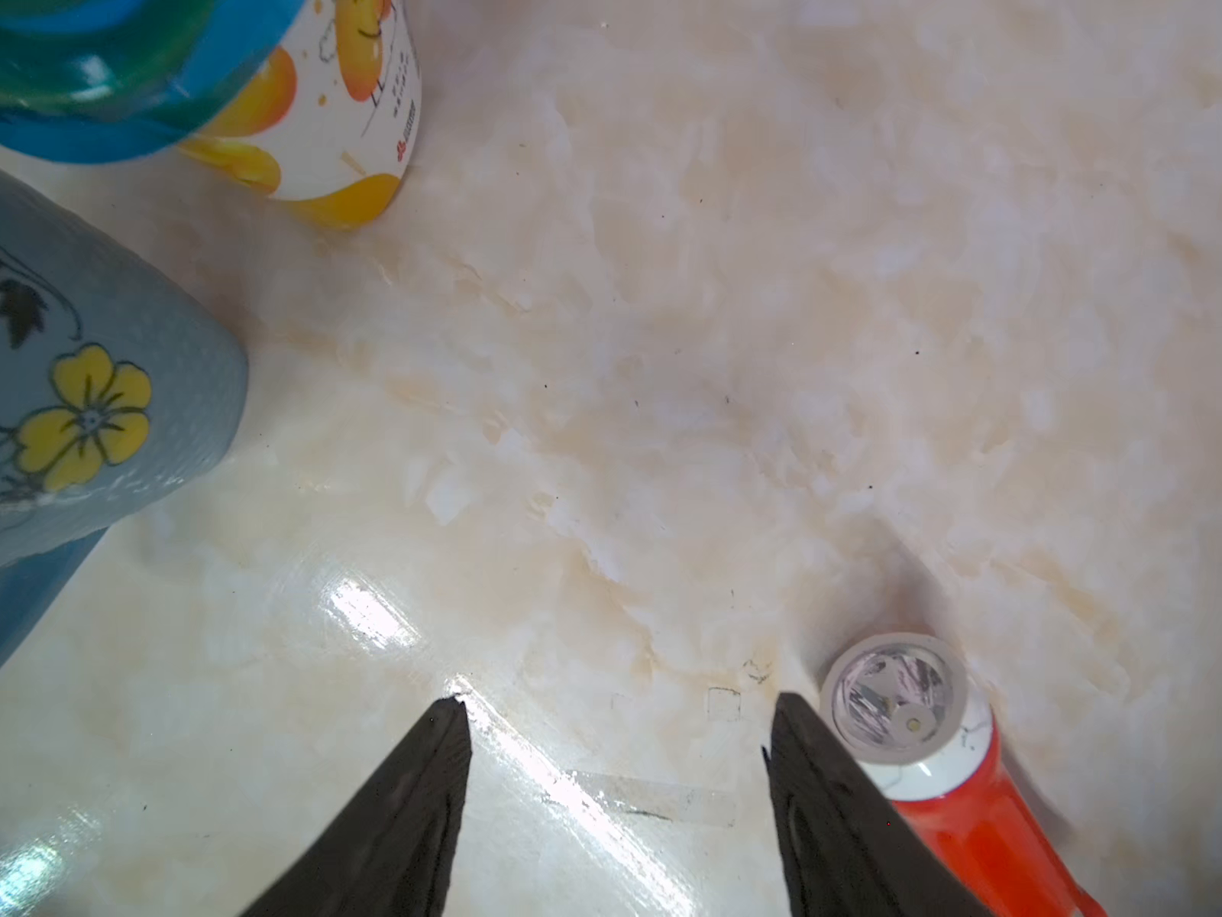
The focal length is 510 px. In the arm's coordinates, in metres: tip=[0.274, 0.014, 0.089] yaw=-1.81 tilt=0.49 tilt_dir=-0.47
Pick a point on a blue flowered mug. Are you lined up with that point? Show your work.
Blue flowered mug: pixel (57, 380)
Spot straight below the gripper: (581, 603)
Gap right in the image ≈ -0.092 m
Gap up in the image ≈ 0.060 m
Image right, in the arm's axes = (cos(yaw), sin(yaw)) = (cos(-1.81), sin(-1.81)) = (-0.237, -0.972)
Image up, in the arm's axes = (-sin(yaw), cos(yaw)) = (0.972, -0.237)
Move = gap right · image right + gap up · image up = -0.092 · (-0.237, -0.972) + 0.060 · (0.972, -0.237) = (0.080, 0.075) m
Goal = tip + move = (0.274, 0.014) + (0.080, 0.075) = (0.354, 0.089) m
Distance to move = √(0.080² + 0.075²) = 0.110 m
Lined up (within 0.02 m)? 0.110 ≥ 0.02, so no
